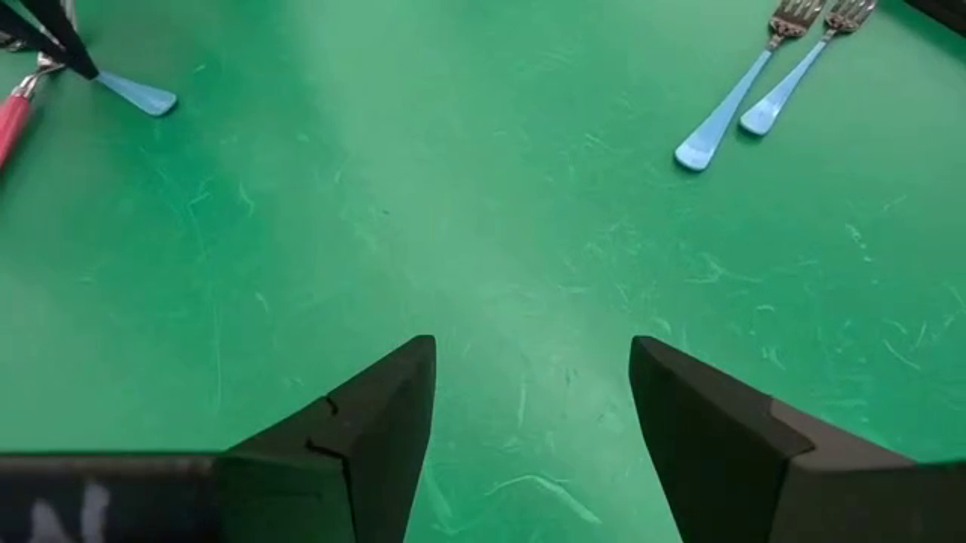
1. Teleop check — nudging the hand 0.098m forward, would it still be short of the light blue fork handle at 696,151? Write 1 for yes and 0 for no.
1
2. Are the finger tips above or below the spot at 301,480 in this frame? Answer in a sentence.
The finger tips appear above the spot at 301,480 in the frame.
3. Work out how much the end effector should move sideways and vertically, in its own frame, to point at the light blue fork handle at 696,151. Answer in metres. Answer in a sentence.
It's 0.112m to the right and 0.022m up in the gripper's frame.
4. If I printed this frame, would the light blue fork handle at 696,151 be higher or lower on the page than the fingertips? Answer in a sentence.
The light blue fork handle at 696,151 is higher in the frame.
